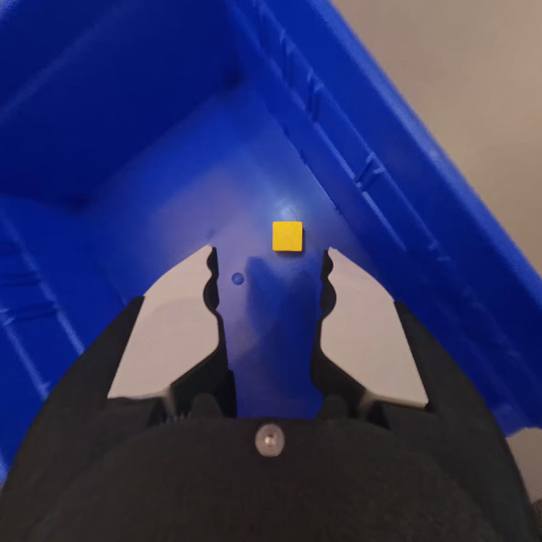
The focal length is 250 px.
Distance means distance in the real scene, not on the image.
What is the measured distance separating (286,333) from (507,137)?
20.4 centimetres

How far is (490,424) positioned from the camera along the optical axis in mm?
56

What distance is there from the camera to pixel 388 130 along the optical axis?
9.1 cm

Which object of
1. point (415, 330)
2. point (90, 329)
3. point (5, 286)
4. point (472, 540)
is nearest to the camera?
point (472, 540)

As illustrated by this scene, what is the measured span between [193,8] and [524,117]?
22.0 centimetres

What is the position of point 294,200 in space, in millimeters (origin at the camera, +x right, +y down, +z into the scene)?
(18, -53, 186)

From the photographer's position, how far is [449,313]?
127 millimetres

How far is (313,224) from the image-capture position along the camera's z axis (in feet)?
0.604

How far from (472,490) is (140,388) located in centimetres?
7.2

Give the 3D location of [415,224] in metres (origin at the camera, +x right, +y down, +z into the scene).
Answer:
(0.064, -0.021, 0.109)

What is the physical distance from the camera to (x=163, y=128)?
195 mm

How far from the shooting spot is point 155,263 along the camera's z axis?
0.203 m

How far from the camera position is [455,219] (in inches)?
3.47

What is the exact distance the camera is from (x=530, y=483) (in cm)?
17.0

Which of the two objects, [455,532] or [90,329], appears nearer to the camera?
[455,532]

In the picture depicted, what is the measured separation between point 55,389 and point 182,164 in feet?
0.589

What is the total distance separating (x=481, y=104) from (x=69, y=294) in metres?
0.312

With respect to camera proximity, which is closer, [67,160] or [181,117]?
[67,160]

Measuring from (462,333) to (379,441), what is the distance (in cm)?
10.8

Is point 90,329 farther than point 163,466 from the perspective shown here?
Yes

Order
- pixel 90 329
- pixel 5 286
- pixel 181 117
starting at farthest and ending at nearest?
pixel 181 117 > pixel 90 329 > pixel 5 286

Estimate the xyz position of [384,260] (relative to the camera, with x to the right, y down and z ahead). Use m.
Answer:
(0.074, -0.007, 0.161)

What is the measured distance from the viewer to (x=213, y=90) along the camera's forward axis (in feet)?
0.626
